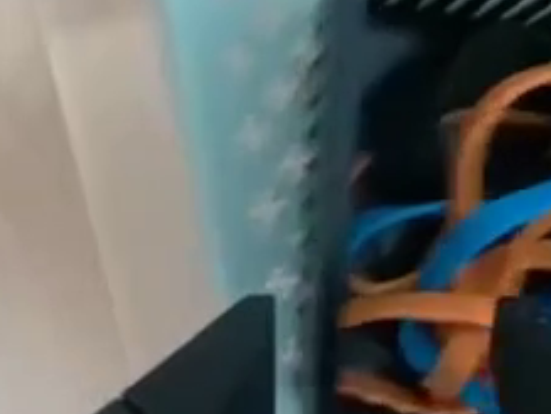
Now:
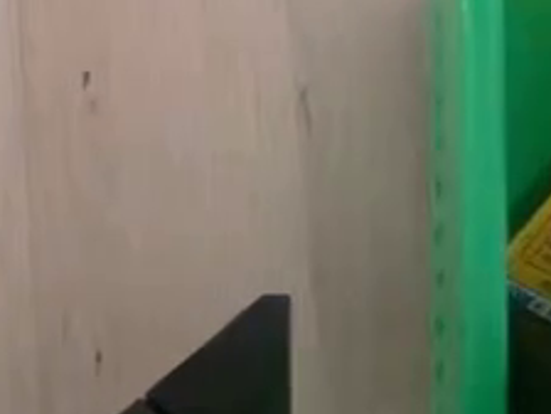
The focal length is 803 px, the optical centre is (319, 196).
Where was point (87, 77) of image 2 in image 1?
out of view
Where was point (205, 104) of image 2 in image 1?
out of view
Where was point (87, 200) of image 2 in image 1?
out of view
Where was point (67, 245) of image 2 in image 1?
out of view
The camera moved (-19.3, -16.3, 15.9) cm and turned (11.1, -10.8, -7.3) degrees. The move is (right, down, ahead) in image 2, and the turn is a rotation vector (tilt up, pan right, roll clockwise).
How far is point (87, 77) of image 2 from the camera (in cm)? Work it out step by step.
In image 1: out of view, so can't triangulate
Estimated depth ≈ 13.8 cm
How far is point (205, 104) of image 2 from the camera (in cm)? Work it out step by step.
In image 1: out of view, so can't triangulate
Estimated depth ≈ 14.1 cm
